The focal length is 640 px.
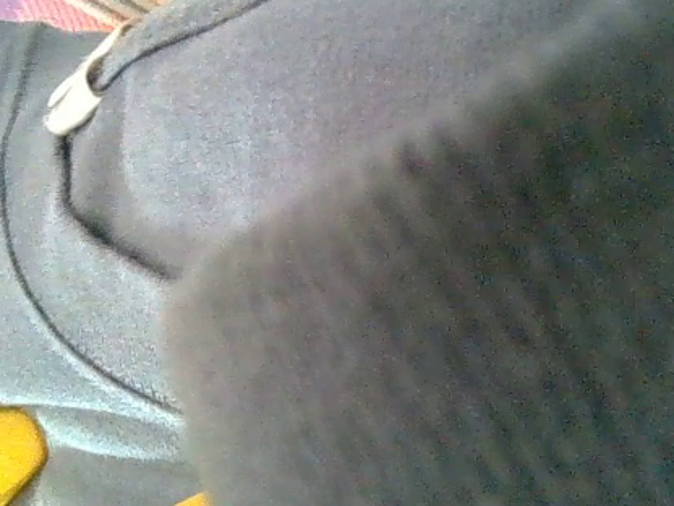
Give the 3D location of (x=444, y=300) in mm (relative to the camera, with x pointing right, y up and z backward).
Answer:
(9, -4, -54)

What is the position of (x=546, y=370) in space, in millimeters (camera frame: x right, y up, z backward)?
(18, -10, -53)

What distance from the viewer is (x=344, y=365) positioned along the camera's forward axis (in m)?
0.056

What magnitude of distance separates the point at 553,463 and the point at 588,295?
0.014 meters

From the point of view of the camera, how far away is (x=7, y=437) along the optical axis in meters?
0.165

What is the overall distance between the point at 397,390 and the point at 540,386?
12mm

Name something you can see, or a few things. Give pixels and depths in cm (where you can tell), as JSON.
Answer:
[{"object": "t-shirt", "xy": [482, 344], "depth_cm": 5.4}, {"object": "white tag", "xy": [80, 98]}]

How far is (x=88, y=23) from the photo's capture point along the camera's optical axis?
28.95 inches

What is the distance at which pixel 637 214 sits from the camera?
0.186 feet

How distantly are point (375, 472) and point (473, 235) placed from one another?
2.2 centimetres

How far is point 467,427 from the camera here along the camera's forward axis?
5.3 centimetres

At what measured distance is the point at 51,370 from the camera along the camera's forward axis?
13.1 centimetres

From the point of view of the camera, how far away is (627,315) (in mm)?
55

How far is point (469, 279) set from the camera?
5.4 cm
